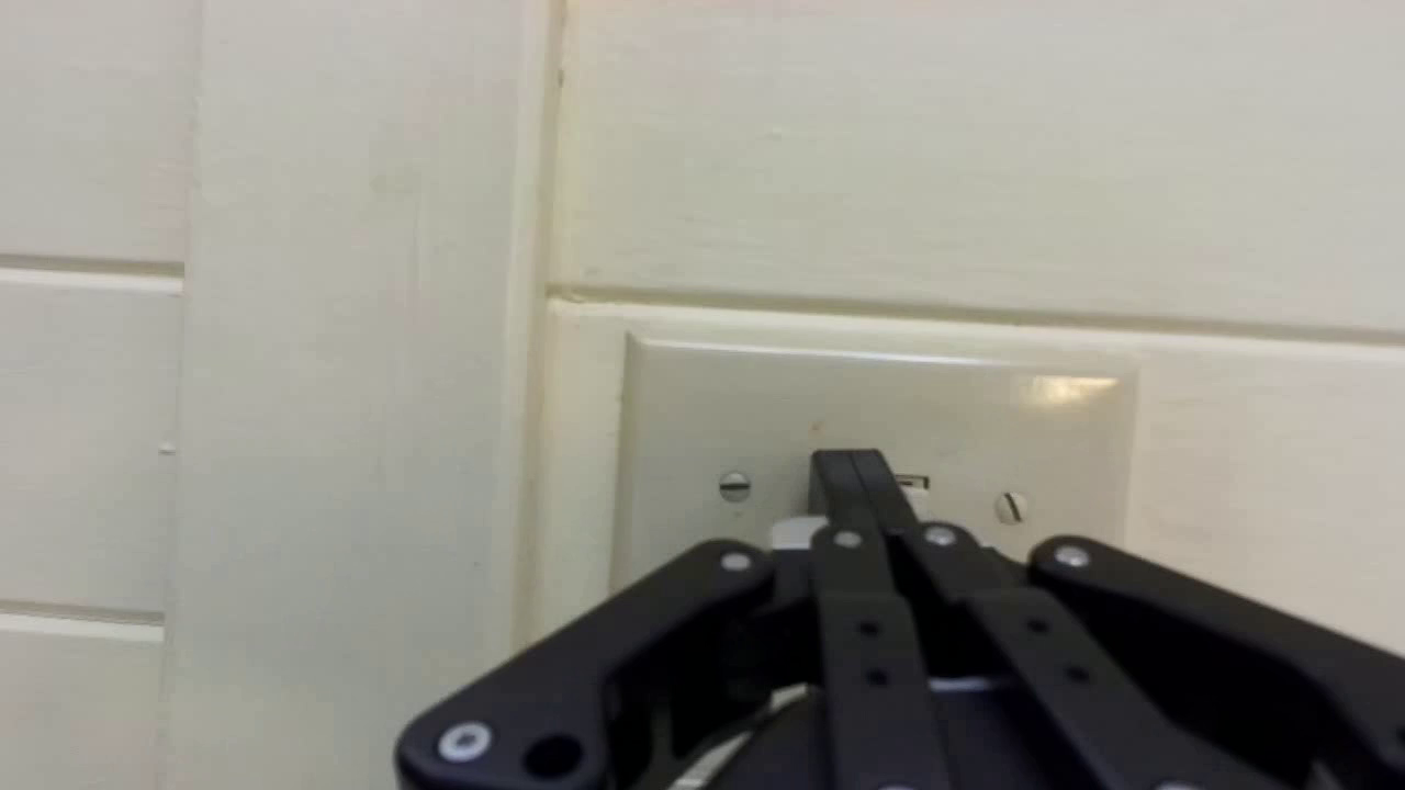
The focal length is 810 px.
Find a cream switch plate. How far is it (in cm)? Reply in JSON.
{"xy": [988, 424], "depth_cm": 17.2}
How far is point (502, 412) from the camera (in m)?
0.168
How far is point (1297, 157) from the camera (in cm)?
17.2
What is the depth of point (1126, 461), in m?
0.172
